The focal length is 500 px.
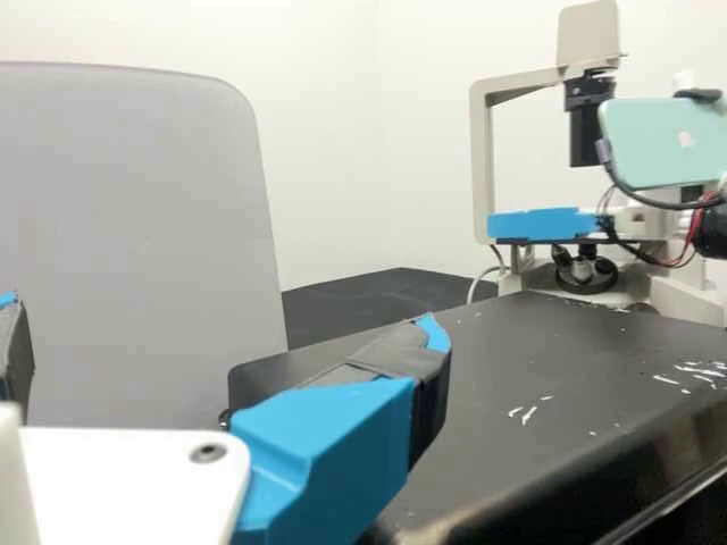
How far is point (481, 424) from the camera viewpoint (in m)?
0.296

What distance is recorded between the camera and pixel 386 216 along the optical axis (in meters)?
1.408

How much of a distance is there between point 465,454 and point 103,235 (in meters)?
0.294

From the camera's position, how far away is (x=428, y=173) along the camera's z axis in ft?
4.184

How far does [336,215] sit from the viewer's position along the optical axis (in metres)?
1.307

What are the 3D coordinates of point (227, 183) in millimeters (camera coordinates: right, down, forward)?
(-113, -77, 432)

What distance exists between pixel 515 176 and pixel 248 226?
2.620 ft

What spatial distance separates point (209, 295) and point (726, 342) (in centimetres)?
40.2

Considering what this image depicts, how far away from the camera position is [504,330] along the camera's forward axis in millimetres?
450

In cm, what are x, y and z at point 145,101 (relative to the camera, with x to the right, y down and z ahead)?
(-16.4, -13.2, 39.1)

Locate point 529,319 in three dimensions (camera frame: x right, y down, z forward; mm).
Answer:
(156, 42, 472)

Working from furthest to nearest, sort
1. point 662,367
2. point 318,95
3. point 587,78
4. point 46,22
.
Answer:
1. point 318,95
2. point 46,22
3. point 587,78
4. point 662,367

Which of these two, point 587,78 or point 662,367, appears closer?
point 662,367

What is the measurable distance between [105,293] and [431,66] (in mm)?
1038

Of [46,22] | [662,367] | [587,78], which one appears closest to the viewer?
[662,367]

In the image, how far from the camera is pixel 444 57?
117.8cm

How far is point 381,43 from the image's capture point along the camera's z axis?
132.0cm

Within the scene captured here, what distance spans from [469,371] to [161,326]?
0.241 meters

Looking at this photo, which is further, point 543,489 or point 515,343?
point 515,343

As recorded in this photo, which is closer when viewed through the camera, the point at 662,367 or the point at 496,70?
the point at 662,367

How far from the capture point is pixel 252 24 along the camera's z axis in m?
1.132

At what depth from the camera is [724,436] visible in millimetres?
313

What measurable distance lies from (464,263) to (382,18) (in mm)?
657
